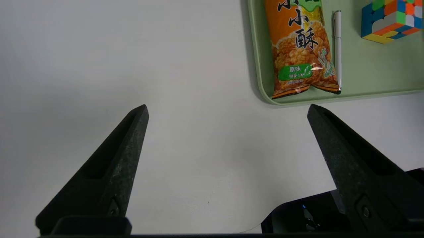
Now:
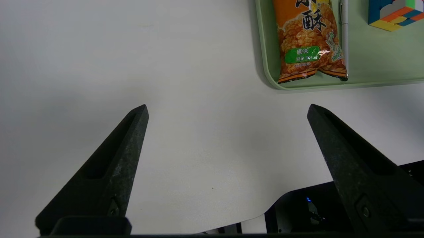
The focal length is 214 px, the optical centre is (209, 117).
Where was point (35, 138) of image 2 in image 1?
[39, 156]
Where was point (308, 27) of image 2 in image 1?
[301, 45]
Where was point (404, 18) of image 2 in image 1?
[396, 32]
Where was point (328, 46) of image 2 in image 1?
[320, 63]
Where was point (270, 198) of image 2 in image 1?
[264, 209]
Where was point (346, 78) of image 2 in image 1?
[339, 92]
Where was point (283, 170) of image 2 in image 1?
[277, 182]
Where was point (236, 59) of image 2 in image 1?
[231, 75]
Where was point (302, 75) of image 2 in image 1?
[295, 91]
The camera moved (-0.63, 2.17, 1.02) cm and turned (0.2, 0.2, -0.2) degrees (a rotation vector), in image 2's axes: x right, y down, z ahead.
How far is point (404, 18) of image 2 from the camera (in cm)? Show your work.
Same point in image 1: (396, 32)
Lens distortion: small
With the camera's turn undone = (396, 32) rotated by (-0.2, -0.2, 0.2) degrees = (395, 34)
Disparity in y = 34 - 18 = 16 px
Pixels from centre = 34 - 117 = -83 px
Depth = (focal length * move down - pixels from centre * move ahead) / disparity = (214 * 2.17 - (-83) * 1.02) / 16 = (464.38 - (-84.66)) / 16 = 549.04 / 16 = 34.3 cm
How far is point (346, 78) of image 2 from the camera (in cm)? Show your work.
Same point in image 1: (339, 92)
Lens distortion: small
With the camera's turn undone = (339, 92) rotated by (-0.2, -0.2, 0.2) degrees = (338, 93)
Disparity in y = 93 - 78 = 15 px
Pixels from centre = 93 - 117 = -24 px
Depth = (focal length * move down - pixels from centre * move ahead) / disparity = (214 * 2.17 - (-24) * 1.02) / 15 = (464.38 - (-24.48)) / 15 = 488.86 / 15 = 32.6 cm
